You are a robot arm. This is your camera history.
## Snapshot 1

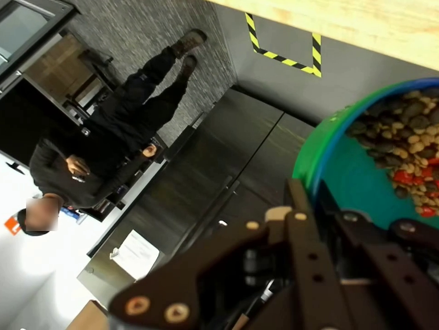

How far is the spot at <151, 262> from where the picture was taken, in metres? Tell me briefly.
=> The depth is 2.31 m.
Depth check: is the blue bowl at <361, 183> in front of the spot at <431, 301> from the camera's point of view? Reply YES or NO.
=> NO
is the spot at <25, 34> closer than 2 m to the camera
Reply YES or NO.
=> NO
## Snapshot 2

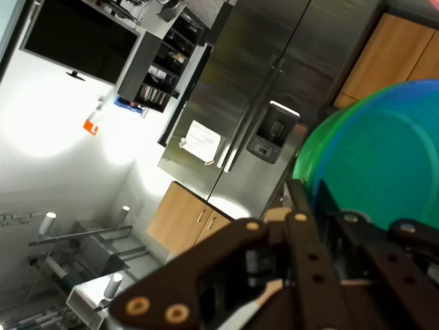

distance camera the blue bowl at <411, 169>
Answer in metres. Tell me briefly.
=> Maybe 0.20 m.
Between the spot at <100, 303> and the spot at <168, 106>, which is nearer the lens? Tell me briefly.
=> Looks like the spot at <100, 303>.
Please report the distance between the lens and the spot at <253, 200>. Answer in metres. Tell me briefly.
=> Estimated at 2.64 m.
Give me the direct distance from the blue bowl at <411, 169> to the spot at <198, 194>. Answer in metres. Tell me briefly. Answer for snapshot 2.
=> Looks like 2.62 m.
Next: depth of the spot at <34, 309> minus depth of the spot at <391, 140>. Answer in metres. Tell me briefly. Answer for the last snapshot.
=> 3.97 m more distance.
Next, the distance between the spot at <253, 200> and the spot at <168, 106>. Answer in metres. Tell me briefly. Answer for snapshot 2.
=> Looks like 2.24 m.
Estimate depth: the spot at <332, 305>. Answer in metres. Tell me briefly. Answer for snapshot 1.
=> The camera is 0.07 m from the spot at <332, 305>.
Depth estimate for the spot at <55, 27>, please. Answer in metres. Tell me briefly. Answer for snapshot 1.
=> It's roughly 2.97 m from the lens.
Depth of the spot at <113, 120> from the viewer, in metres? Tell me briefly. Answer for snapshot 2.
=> Depth: 4.14 m.
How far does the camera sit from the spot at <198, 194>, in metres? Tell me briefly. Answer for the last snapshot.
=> I'd estimate 2.79 m.
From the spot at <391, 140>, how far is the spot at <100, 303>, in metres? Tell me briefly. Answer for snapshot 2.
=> 4.14 m or so.
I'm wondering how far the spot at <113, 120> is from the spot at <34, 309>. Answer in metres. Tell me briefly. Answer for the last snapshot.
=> The distance is about 2.42 m.
